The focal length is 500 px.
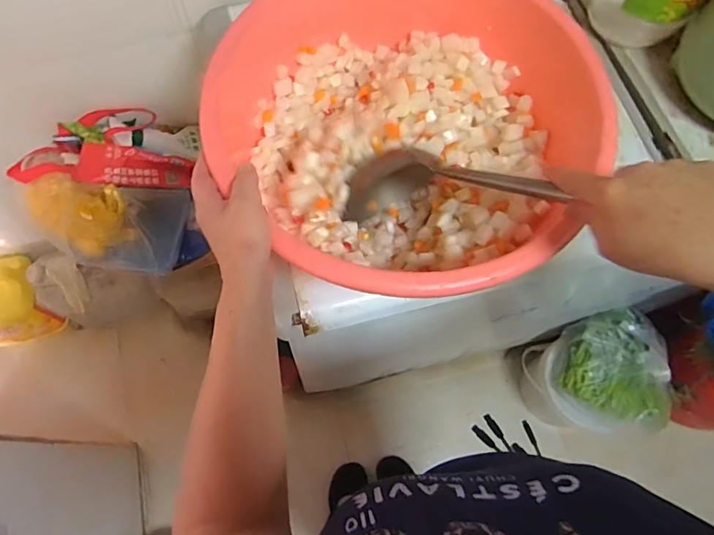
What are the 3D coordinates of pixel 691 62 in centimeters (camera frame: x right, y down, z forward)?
(44.3, -27.3, 70.3)

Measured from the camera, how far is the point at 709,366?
51.10 inches

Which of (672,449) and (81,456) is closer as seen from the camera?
(81,456)

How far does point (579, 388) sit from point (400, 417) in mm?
506

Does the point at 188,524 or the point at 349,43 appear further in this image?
the point at 349,43

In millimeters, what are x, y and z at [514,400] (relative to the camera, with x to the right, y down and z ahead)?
(479, 407, 1568)

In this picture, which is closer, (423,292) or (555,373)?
(423,292)

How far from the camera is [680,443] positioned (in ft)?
4.96

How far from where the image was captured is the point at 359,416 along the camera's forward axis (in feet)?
4.99

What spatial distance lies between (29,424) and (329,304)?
135.0 centimetres

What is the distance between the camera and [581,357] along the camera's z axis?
131.4cm

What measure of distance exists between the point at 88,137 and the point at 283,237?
0.67 meters

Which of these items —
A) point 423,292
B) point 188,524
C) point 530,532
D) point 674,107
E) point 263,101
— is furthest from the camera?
point 674,107

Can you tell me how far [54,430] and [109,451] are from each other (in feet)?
1.58

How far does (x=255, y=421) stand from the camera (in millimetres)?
416

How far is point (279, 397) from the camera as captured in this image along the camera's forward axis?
43.9cm

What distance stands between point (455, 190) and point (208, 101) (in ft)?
0.97

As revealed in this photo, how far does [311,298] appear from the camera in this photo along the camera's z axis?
607mm

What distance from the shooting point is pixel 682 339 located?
131.2cm

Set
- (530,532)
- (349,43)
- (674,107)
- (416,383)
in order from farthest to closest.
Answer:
(416,383) > (674,107) > (349,43) > (530,532)

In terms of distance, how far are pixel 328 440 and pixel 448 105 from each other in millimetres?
1187

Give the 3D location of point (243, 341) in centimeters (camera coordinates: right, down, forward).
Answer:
(-9.8, 6.4, 42.1)

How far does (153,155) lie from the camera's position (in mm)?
905
